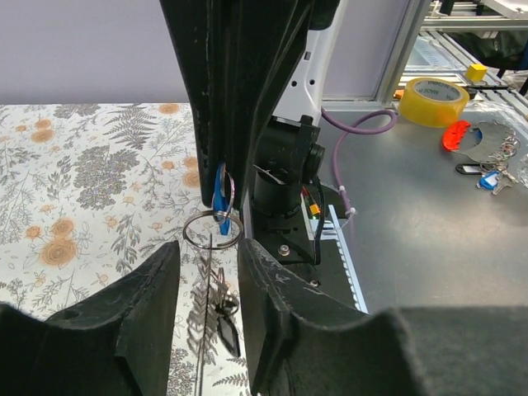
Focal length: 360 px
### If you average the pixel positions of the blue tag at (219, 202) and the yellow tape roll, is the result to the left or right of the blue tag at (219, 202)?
Right.

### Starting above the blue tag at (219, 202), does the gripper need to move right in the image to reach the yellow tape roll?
Yes.

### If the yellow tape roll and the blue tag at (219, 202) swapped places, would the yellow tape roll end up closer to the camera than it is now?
Yes.

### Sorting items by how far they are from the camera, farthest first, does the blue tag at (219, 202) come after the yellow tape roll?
Yes.

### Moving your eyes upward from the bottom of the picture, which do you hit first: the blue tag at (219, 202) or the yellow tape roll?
The blue tag.

